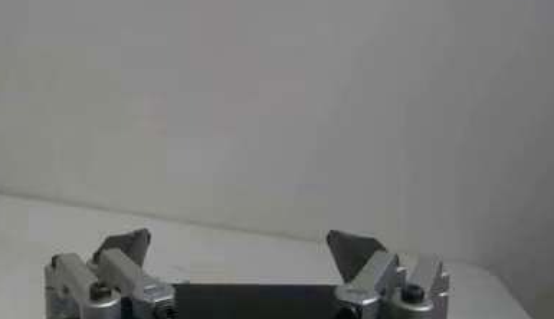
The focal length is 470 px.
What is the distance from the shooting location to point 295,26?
550 millimetres

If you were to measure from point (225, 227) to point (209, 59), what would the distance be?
0.218 metres

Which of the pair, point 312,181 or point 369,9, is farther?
point 312,181

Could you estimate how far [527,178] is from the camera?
0.582 meters

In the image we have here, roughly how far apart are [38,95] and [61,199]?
145 millimetres

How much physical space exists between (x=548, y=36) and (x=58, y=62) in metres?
0.580

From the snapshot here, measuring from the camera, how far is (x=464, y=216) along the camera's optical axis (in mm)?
598

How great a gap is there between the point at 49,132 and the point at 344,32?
1.324ft

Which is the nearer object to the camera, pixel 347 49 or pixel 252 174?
pixel 347 49

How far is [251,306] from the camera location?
0.510ft

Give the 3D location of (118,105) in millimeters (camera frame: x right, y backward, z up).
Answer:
(-205, -588, 70)

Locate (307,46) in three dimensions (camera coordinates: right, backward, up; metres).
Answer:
(0.034, -0.556, 0.133)

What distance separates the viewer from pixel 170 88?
578mm

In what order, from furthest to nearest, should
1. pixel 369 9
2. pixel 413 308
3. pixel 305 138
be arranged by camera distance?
pixel 305 138, pixel 369 9, pixel 413 308

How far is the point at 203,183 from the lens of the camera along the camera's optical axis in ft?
1.988

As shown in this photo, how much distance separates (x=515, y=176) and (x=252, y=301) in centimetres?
50.9

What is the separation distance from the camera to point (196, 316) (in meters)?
0.147

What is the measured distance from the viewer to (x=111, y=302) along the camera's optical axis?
137 mm

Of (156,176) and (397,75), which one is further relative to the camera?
(156,176)

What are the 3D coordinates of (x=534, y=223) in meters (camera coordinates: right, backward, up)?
(0.298, -0.596, -0.073)

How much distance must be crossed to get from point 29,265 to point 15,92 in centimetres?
25.8

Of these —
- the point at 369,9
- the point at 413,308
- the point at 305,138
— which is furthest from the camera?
the point at 305,138

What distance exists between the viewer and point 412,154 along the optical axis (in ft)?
1.907
